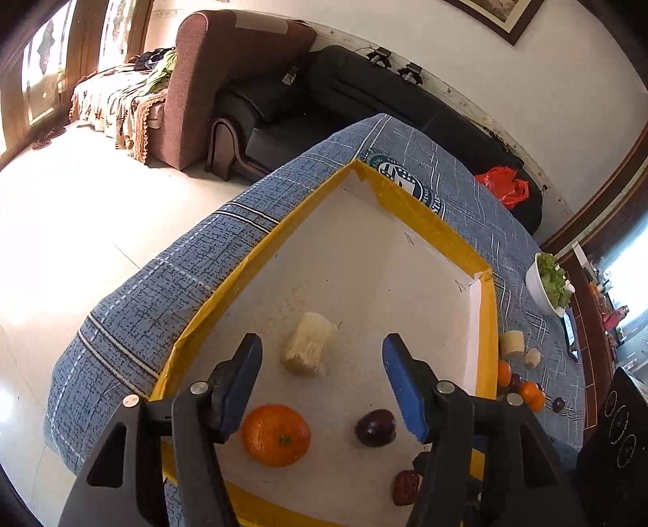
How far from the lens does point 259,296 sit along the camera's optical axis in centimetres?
17.0

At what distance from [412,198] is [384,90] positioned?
131.0cm

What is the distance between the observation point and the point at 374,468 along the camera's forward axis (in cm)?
13.4

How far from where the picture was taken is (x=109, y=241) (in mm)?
823

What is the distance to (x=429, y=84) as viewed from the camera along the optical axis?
3.794ft

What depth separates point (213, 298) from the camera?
0.391 feet

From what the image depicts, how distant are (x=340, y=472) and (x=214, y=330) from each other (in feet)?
0.41

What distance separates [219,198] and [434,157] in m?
1.06

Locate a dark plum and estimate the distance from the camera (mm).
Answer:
(376,428), 135 mm

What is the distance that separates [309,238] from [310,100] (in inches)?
55.47

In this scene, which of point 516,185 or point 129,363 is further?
point 516,185

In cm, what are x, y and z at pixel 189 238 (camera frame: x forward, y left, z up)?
(17.4, 10.5, 2.6)

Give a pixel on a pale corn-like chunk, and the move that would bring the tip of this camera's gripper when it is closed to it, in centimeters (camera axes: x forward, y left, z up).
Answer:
(309,345), offset (1.2, 0.8, -0.8)

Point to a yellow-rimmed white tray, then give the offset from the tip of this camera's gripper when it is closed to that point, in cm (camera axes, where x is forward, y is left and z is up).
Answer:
(442, 235), offset (15.4, -14.9, 8.1)

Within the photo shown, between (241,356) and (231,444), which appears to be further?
(231,444)

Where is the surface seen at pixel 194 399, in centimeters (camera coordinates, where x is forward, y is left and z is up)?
(6.5, 4.1, -4.1)

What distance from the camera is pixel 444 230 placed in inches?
10.98

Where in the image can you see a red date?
(406,487)

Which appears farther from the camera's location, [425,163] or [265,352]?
[425,163]

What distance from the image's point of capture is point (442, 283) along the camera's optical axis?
0.900ft

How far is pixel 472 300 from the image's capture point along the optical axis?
28.0 centimetres
